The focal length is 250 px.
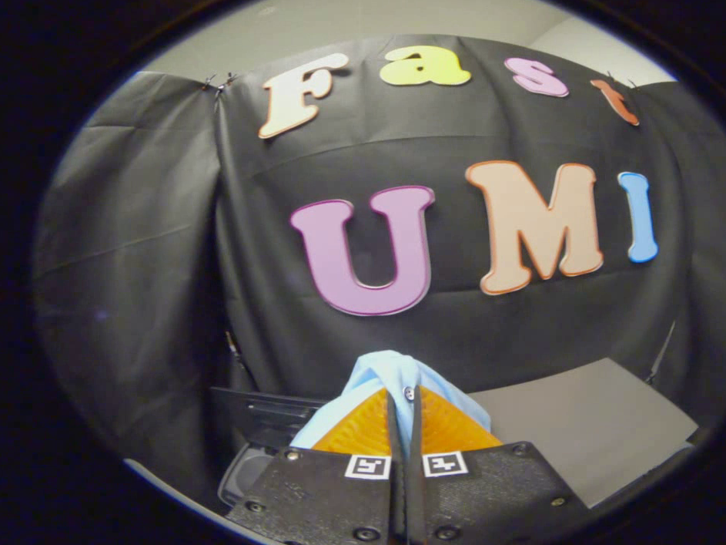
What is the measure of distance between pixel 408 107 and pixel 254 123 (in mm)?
394

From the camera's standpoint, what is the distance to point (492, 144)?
1.316 ft

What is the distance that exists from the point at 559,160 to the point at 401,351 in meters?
0.61

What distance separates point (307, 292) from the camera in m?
0.56

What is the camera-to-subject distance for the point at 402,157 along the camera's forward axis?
448 mm

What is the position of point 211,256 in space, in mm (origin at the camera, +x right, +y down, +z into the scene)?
(-384, -50, 550)

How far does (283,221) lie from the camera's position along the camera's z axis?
546mm

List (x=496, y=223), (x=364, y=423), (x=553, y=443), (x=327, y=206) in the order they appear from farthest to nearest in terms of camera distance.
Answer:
1. (x=327, y=206)
2. (x=496, y=223)
3. (x=553, y=443)
4. (x=364, y=423)

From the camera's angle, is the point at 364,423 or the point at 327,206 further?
the point at 327,206

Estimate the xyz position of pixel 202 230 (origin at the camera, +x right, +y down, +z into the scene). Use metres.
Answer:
(-0.398, -0.120, 0.519)

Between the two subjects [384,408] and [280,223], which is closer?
[384,408]

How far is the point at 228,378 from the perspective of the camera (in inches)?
21.30

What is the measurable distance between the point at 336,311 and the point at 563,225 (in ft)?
1.76

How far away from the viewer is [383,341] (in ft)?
1.76

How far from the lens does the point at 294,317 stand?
58.3 centimetres

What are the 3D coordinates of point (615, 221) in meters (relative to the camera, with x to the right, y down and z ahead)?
(0.578, -0.154, 0.354)

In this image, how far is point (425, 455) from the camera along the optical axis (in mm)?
58

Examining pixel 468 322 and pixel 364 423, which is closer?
pixel 364 423

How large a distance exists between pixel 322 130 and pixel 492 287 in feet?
1.76

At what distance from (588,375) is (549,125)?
689 millimetres

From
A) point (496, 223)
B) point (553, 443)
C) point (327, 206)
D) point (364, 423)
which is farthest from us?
point (327, 206)

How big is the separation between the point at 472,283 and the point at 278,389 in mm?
603

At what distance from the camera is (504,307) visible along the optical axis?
453mm
